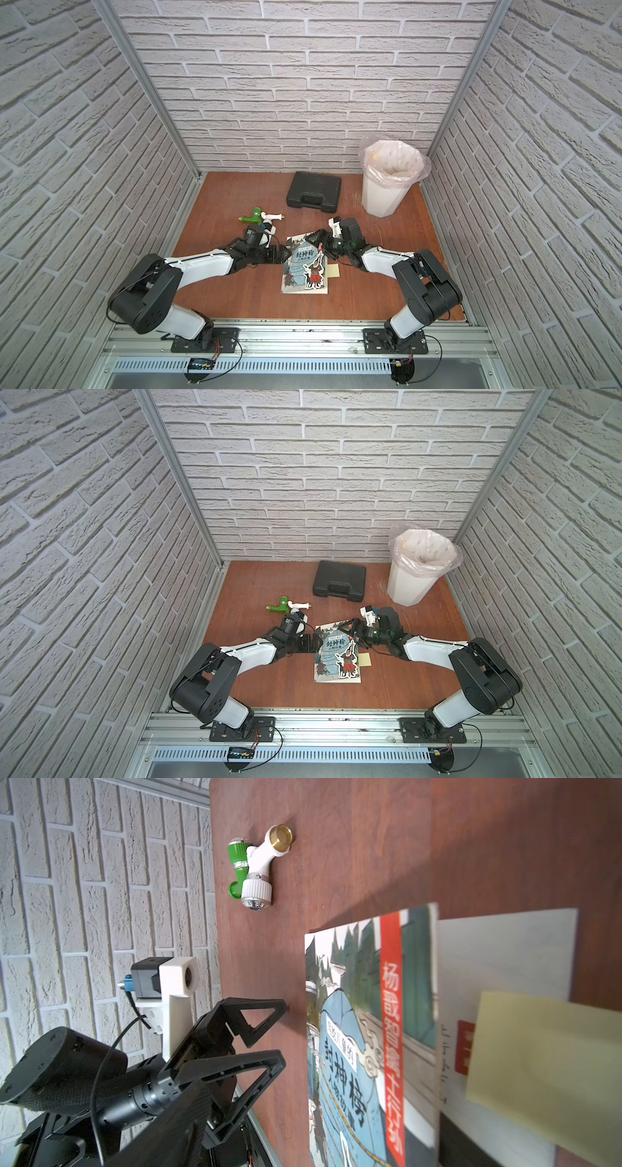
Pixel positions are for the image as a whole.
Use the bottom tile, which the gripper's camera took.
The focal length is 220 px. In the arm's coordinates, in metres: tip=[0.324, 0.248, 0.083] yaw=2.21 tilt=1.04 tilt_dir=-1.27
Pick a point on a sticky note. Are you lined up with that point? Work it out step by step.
Sticky note: at (545, 1074)
Going straight down, the gripper lands at: (357, 1069)
Error right in the image ≈ 0.055 m
Error up in the image ≈ 0.014 m (as if seen from straight overhead; perspective puts the point's pixel below the landing spot)
Image right, in the arm's axes = (cos(yaw), sin(yaw)) = (cos(2.21), sin(2.21)) = (-0.597, 0.803)
Image up, in the arm's axes = (-sin(yaw), cos(yaw)) = (-0.803, -0.597)
Move = error right · image right + error up · image up = 0.055 · (-0.597, 0.803) + 0.014 · (-0.803, -0.597) = (-0.044, 0.036) m
New position = tip + move = (0.324, 0.248) + (-0.044, 0.036) = (0.280, 0.284) m
Length of the move = √((-0.044)² + 0.036²) = 0.057 m
Lined up (within 0.02 m)? 0.057 ≥ 0.02, so no
